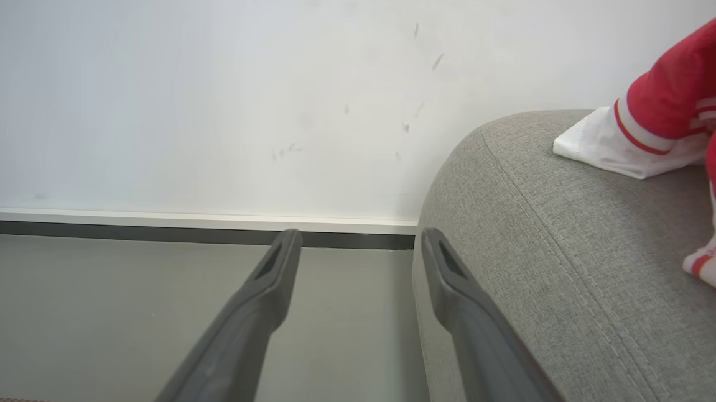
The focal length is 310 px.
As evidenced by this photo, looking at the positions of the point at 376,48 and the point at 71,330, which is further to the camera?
the point at 71,330

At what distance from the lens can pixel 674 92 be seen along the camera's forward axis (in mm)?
141

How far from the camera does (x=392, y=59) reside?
1.333 ft

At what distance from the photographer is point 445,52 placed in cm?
39.8

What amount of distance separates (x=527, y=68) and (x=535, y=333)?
14.82 inches

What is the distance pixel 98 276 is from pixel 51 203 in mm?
174

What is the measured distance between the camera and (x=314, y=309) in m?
0.484

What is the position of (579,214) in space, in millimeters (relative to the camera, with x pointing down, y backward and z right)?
(7, -167, 129)

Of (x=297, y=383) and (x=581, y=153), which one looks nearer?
(x=581, y=153)

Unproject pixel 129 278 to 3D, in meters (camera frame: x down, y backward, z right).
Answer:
(0.137, -0.534, -0.407)

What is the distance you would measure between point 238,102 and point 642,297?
0.479 metres

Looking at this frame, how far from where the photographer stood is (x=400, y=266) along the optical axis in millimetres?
553

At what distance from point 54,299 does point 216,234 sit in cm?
27.9

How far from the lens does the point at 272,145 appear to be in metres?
0.482

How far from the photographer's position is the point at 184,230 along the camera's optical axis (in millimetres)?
585

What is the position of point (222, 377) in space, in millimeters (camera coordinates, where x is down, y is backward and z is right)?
(36, -59, -28)

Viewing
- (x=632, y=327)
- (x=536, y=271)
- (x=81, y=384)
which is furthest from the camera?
(x=81, y=384)

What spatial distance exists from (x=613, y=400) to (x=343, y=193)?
446 mm

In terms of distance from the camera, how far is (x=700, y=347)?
0.097 meters

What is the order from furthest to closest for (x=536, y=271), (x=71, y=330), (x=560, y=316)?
1. (x=71, y=330)
2. (x=536, y=271)
3. (x=560, y=316)

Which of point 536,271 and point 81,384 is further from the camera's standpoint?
point 81,384

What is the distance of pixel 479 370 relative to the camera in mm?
60

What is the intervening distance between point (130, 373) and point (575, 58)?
738mm
